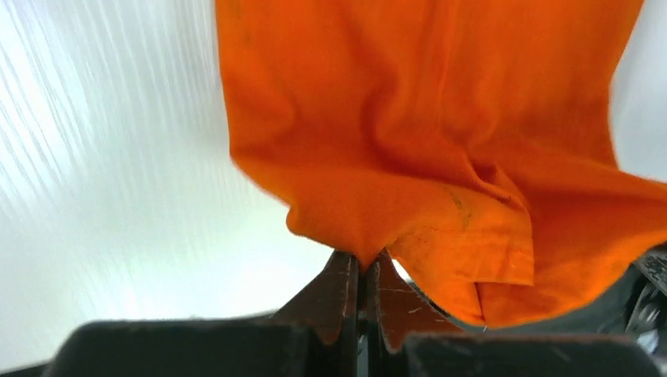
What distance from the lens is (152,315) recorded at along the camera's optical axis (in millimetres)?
215

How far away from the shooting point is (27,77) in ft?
0.52

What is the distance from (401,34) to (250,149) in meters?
0.08

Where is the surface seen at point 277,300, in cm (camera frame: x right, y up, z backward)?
(-3.2, -6.5, -23.7)

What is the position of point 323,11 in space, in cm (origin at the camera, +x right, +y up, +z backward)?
(-0.4, 7.3, -16.8)

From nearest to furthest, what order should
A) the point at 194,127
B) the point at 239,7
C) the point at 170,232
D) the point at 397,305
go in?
1. the point at 397,305
2. the point at 239,7
3. the point at 194,127
4. the point at 170,232

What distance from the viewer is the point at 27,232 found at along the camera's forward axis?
0.606ft

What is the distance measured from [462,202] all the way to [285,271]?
0.363ft

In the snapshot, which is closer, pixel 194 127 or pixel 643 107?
pixel 194 127

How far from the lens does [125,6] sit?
0.507 ft

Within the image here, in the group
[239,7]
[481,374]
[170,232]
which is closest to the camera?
[481,374]

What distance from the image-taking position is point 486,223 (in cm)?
16.7

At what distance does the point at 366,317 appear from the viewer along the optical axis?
0.270ft

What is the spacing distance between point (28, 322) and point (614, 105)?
337 millimetres

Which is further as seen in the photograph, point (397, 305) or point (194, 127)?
point (194, 127)

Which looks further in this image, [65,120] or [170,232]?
[170,232]

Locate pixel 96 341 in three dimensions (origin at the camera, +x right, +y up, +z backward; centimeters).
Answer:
(-2.0, -1.3, -3.4)

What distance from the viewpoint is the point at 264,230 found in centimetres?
21.3

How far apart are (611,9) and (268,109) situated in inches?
7.09

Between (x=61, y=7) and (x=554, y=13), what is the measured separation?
21.0cm

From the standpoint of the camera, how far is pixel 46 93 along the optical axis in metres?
0.16

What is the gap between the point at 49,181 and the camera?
0.580 feet

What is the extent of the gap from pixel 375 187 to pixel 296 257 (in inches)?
3.35
